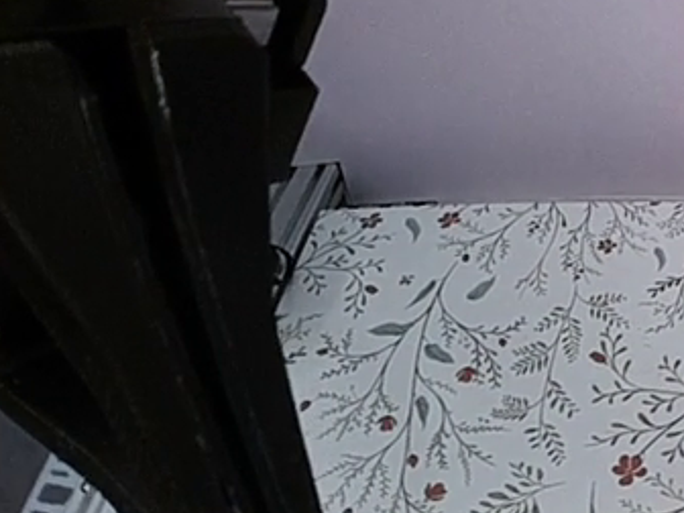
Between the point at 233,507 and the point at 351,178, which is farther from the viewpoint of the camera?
the point at 351,178

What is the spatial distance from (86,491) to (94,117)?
1.303 feet

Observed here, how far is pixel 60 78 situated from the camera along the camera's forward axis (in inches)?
3.31

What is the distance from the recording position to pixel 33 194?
0.255ft

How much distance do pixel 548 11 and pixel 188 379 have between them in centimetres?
47.7

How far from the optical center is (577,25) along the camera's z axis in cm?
48.1

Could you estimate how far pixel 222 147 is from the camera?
0.093 metres

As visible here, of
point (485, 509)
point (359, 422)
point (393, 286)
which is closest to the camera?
point (485, 509)

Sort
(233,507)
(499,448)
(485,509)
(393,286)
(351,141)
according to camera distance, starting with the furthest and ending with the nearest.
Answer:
(351,141), (393,286), (499,448), (485,509), (233,507)

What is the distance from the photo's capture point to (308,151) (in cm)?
63.8

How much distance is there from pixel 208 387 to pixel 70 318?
20 millimetres

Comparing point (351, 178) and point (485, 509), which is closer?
point (485, 509)

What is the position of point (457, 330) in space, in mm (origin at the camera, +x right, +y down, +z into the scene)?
(74, 48, 439)

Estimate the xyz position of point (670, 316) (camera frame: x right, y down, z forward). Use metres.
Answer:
(0.204, 0.035, 0.397)

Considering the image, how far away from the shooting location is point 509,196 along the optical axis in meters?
0.601

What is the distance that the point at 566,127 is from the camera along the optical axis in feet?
1.766

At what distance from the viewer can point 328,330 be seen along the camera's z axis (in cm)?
47.2

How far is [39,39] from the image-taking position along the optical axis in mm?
88

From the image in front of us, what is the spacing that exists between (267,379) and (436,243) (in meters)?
0.432

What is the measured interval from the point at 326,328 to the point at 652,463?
0.234 metres

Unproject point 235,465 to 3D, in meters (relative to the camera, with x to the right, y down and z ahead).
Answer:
(-0.013, 0.025, 0.082)

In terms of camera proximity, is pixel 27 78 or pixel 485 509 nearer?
pixel 27 78

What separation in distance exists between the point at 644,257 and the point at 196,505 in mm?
428
